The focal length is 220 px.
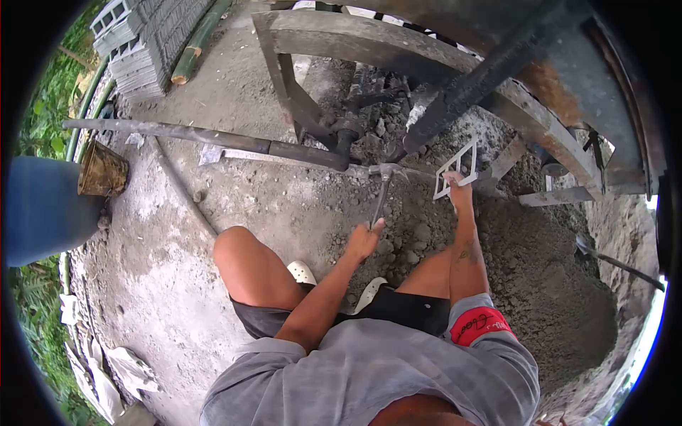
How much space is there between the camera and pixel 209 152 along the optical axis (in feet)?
2.365

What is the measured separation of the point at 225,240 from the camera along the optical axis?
1.284 feet

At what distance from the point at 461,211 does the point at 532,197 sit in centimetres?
60.2

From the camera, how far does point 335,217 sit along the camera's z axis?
31.06 inches

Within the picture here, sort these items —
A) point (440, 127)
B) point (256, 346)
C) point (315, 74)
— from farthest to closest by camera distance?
point (315, 74), point (440, 127), point (256, 346)

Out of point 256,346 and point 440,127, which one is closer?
point 256,346

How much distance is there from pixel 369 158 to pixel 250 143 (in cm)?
39.5

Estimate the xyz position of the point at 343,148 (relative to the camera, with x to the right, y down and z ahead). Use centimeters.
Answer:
(1.1, -21.0, 57.1)

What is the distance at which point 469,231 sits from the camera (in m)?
0.431

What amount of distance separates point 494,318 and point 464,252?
184mm

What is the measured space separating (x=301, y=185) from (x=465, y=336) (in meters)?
0.691

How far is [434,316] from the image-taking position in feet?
1.596

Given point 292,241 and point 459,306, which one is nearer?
point 459,306

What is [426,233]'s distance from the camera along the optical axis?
75.6cm

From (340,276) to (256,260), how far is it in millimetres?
175

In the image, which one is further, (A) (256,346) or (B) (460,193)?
(B) (460,193)

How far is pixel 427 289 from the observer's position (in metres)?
0.492

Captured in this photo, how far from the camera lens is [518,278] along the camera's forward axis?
0.614 meters

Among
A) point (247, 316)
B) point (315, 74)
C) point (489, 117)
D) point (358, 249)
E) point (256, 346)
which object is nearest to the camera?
point (256, 346)

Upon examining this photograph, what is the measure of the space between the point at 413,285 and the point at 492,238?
0.494m

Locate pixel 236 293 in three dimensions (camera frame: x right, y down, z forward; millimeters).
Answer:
(-211, 139, 393)

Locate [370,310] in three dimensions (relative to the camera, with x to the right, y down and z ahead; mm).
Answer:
(85, 238, 572)

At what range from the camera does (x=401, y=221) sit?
0.802 metres
